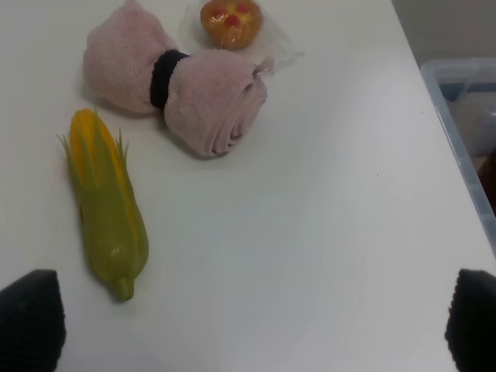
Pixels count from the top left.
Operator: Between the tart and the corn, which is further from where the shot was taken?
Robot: the tart
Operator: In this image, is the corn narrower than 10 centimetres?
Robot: yes
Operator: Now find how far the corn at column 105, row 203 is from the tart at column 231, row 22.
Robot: ~26.5 centimetres
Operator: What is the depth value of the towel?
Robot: ~43.3 centimetres
